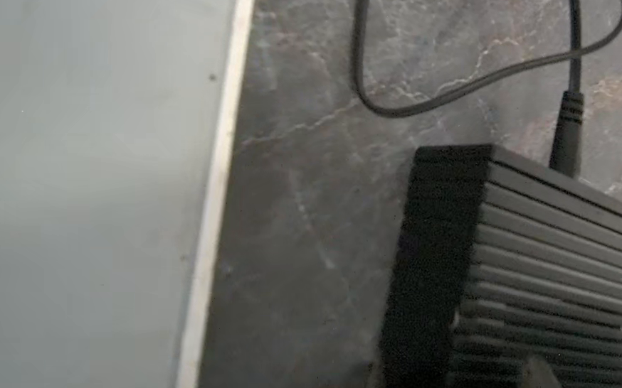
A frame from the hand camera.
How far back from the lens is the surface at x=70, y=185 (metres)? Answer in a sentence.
The surface at x=70, y=185 has a depth from the camera of 0.071 m.

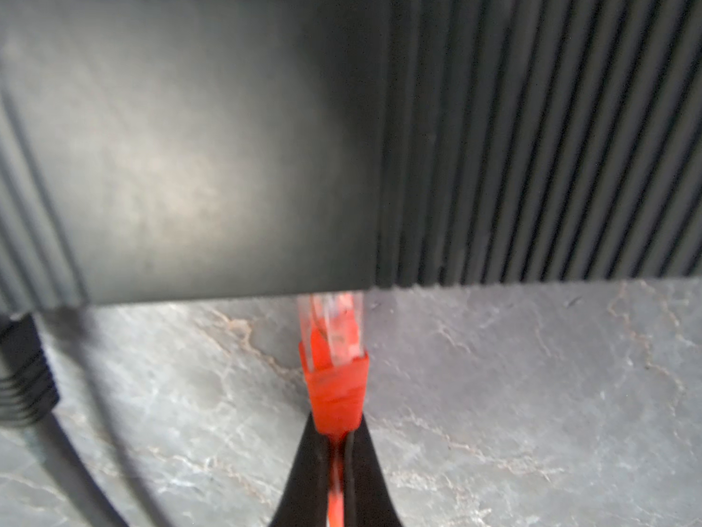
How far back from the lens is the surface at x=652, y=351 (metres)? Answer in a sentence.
The surface at x=652, y=351 has a depth from the camera of 0.103 m.

